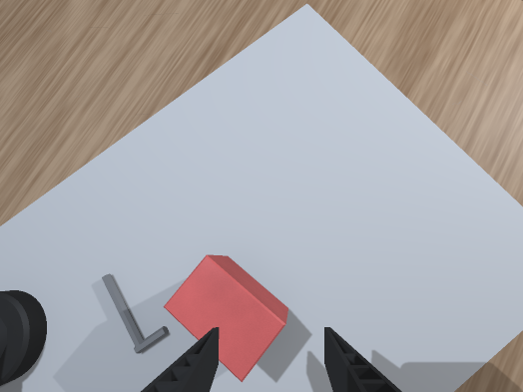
Operator: The hex key sideways from the fingers: how far? A rough figure will do.
Robot: Left 14 cm.
Operator: Give the lateral move that would center the gripper on the block. A rough figure will do.
Robot: Left 3 cm.
Operator: Find the gripper displacement, left-right and up-down in the camera view, that aligns it with pixel (482, 48). A rough figure will do.
Robot: Right 24 cm, up 25 cm.
Operator: Checking: how far is the block from my camera right now? A rough figure will do.
Robot: 18 cm.
Operator: Tell me how much farther the gripper must advance to line up with the hex key. A rough figure will do.
Robot: 13 cm.
Operator: Would a move to the left bring the gripper in line with pixel (490, 287)? Write 1 for yes and 0 for no.
Robot: 0
